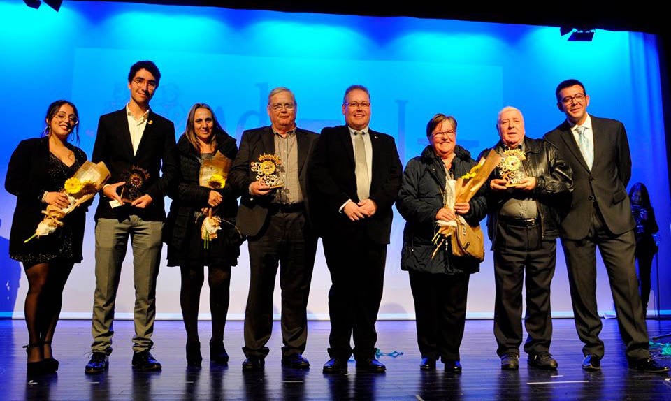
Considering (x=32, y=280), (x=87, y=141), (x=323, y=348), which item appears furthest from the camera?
(x=87, y=141)

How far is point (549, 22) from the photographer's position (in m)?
7.23

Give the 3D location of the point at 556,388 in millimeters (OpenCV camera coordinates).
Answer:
(1068, 906, 2939)

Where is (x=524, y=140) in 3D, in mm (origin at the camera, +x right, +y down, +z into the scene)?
(1154, -365, 3717)

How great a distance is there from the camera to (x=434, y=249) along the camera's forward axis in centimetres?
351

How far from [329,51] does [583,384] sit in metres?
5.07

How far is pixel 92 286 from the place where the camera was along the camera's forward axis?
666 cm

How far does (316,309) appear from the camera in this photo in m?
6.91

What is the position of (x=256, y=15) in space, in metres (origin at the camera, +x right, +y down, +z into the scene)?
(-0.92, -2.14, 7.05)

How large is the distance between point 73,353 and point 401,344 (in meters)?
2.39

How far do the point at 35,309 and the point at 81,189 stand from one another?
714 mm

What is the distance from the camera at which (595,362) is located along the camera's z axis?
11.4 ft

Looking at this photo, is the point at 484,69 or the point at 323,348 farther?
the point at 484,69

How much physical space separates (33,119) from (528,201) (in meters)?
5.56

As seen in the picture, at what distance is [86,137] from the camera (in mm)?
6660

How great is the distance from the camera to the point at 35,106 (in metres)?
6.75

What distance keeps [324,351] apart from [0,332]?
3018mm

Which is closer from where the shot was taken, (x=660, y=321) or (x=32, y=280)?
(x=32, y=280)

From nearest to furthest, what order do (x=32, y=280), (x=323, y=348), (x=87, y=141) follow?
(x=32, y=280), (x=323, y=348), (x=87, y=141)

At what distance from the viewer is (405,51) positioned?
7254 mm

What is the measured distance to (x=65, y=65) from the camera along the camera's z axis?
6777 mm

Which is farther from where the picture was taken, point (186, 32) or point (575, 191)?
point (186, 32)

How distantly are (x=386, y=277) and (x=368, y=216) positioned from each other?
374 cm
